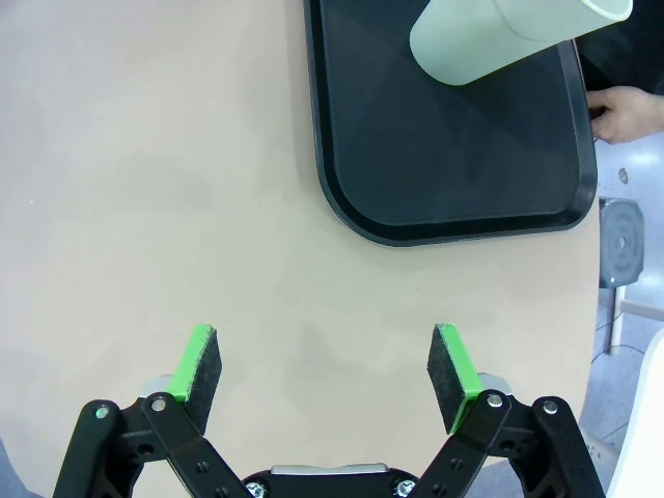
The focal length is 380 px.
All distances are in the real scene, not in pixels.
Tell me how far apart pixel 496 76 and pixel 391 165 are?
134mm

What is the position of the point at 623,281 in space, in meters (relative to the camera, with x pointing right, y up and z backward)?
(0.870, -0.067, -0.885)

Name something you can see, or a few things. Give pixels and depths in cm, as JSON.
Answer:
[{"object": "pale mint-green tumbler", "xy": [499, 35], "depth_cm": 17.0}]

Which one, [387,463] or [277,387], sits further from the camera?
[387,463]

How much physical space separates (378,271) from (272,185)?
10.0 cm

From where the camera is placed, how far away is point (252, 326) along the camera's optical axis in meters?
0.265

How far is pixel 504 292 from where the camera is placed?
29.9cm

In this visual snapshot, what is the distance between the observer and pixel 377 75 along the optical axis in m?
0.260

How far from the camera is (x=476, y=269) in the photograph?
0.958 ft

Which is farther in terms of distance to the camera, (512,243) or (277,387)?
(512,243)

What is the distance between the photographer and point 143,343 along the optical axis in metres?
0.251

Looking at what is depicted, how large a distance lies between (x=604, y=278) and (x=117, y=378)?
1.122 meters

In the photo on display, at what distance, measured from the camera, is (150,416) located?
8.2cm

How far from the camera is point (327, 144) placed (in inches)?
10.07

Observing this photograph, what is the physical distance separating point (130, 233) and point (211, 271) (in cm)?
6.7

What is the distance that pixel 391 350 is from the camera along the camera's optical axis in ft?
0.935

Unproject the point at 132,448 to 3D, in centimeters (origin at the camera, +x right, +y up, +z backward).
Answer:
(-5.5, -5.1, -8.2)

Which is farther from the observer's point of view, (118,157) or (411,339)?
(411,339)
